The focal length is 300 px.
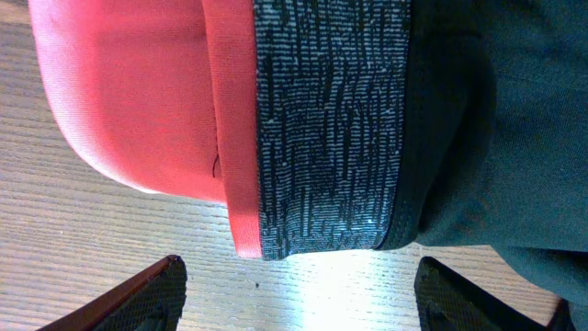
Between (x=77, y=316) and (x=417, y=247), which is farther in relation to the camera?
(x=417, y=247)

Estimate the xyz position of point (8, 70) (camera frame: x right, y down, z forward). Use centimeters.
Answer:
(-11.3, -3.8, 11.7)

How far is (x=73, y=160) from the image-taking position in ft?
0.440

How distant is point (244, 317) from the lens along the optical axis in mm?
178

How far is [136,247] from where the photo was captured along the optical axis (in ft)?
0.512

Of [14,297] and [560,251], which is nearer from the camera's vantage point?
[560,251]

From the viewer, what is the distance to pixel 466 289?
0.070 meters

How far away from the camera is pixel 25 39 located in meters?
0.111

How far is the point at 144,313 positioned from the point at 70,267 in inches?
4.82

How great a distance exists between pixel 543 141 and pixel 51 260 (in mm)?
240

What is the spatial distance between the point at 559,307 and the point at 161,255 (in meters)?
0.223

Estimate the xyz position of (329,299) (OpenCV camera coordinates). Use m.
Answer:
(0.019, 0.076, 0.170)

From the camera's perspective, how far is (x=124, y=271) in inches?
6.44

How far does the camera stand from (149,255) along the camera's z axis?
0.519 feet

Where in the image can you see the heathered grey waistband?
(326, 130)

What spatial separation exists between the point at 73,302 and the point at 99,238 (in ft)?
0.191

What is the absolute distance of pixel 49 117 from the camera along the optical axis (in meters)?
0.125
